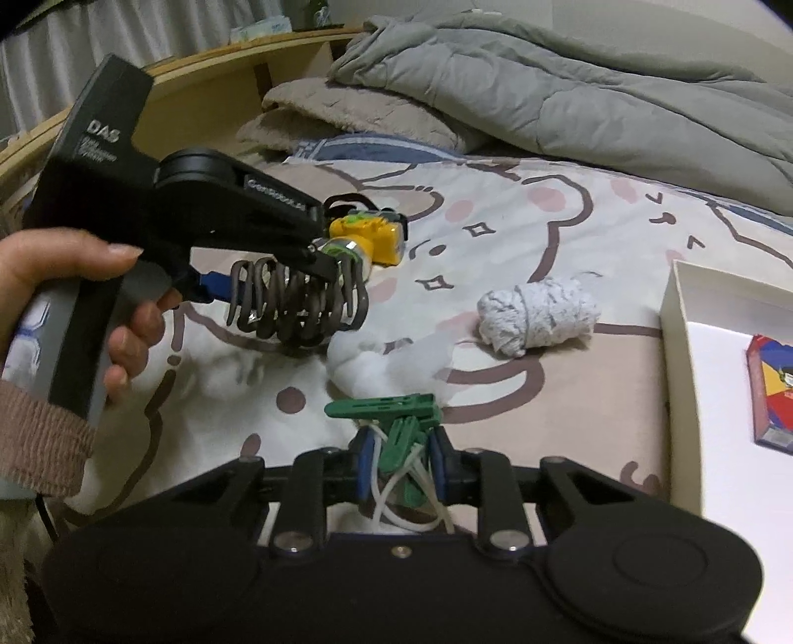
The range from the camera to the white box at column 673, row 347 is 19.0cm.
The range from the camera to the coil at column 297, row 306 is 23.5cm.
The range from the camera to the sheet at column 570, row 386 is 21.0cm.
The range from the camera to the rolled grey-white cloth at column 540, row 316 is 21.7cm.
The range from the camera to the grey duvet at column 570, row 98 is 50.3cm.
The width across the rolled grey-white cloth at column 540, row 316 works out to 4.3cm.
